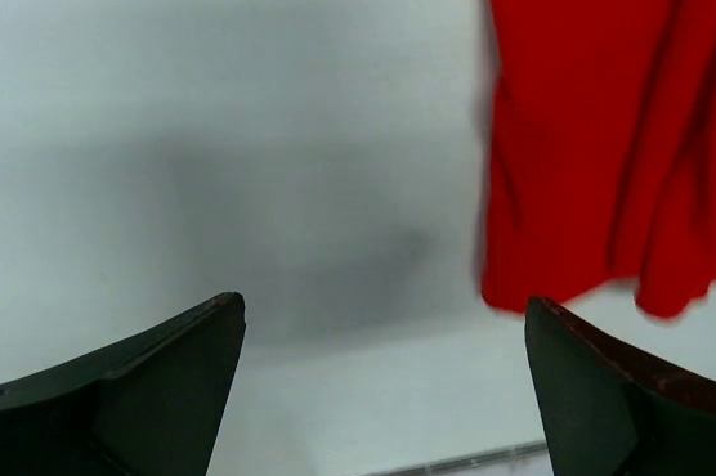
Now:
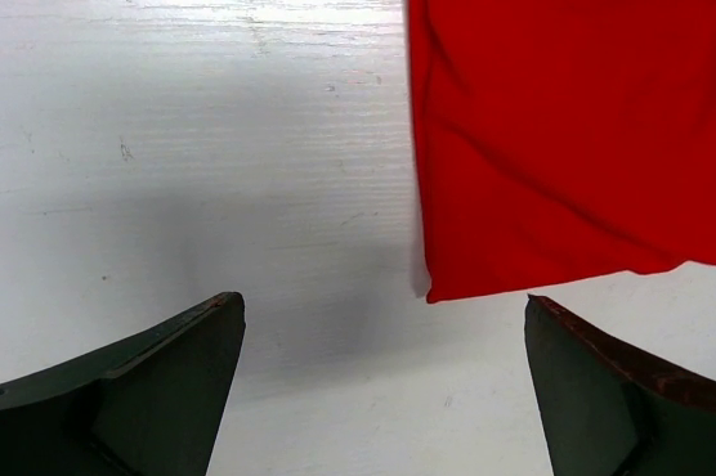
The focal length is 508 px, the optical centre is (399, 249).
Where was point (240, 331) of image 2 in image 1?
on the gripper
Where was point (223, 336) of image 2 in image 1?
on the gripper
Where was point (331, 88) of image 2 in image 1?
out of view
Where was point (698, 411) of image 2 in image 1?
on the gripper
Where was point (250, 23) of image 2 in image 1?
out of view
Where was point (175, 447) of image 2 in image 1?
on the gripper
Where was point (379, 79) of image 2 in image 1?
out of view
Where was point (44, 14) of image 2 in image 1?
out of view
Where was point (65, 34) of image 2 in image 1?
out of view
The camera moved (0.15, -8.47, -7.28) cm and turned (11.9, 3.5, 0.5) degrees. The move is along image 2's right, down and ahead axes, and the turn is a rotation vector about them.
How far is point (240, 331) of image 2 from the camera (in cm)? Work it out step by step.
Match in image 1: it moves with the camera, so can't triangulate
Depth by eye ≈ 14.9 cm
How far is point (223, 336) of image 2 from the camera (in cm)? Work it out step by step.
Match in image 1: it moves with the camera, so can't triangulate
Depth by eye ≈ 13.4 cm
